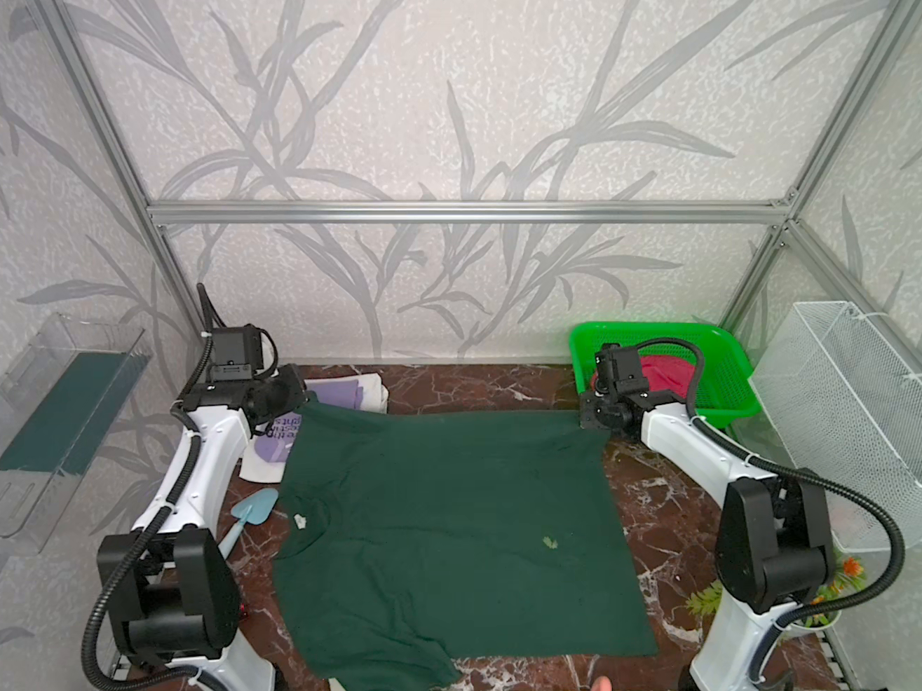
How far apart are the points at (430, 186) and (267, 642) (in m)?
0.85
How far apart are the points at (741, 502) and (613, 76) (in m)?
0.70
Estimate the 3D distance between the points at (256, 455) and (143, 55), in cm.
68.0
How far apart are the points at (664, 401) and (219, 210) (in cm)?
84.4
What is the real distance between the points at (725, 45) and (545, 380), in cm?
67.9
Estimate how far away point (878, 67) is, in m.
0.78
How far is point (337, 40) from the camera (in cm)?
78.4
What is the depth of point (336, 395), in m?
1.11
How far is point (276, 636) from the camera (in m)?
0.84
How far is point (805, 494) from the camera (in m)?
0.51
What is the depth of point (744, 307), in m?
1.13
